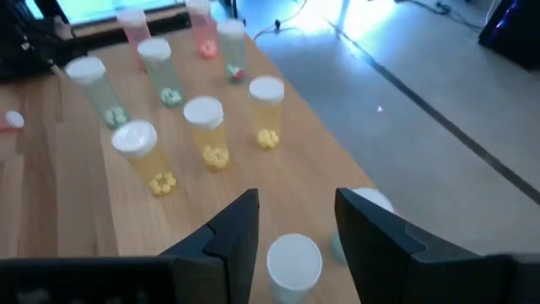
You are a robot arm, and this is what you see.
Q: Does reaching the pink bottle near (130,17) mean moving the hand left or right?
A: left
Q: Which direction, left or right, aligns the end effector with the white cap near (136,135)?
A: left
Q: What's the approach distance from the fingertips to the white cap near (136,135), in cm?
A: 7.2
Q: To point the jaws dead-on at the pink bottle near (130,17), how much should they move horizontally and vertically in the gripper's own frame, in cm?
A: left by 15.6, then up by 8.7
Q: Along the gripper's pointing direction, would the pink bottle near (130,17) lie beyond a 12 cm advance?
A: yes
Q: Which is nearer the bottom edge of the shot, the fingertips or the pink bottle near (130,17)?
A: the fingertips
